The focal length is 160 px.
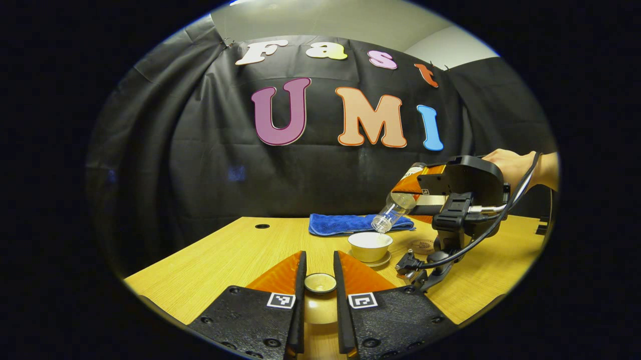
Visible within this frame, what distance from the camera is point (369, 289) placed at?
0.080 meters

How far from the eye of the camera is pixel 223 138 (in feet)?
1.892

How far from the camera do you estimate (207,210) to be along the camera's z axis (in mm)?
546

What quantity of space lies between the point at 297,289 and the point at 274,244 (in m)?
0.309

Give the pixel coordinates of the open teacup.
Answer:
[370,245]

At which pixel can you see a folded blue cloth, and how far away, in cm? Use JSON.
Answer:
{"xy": [351, 223], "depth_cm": 43.7}

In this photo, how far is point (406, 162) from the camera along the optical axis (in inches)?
25.11

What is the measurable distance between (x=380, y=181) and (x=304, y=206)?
0.339m

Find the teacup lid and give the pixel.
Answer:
(321, 282)

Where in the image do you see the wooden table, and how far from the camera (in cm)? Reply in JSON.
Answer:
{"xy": [215, 260], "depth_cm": 23.1}

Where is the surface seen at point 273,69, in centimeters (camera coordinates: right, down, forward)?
(-22.5, -62.4, 55.9)

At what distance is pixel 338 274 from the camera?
108 mm

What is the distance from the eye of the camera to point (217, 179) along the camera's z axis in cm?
57.6

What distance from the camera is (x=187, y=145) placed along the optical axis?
478mm

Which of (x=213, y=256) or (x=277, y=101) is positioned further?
(x=277, y=101)

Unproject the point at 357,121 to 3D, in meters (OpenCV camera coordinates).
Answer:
(0.150, -0.284, 0.587)

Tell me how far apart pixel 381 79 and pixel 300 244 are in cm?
87.3

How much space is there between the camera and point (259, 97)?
556mm

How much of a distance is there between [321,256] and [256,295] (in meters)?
0.265

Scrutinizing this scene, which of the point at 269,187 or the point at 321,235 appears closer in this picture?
the point at 321,235

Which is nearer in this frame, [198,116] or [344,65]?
[198,116]
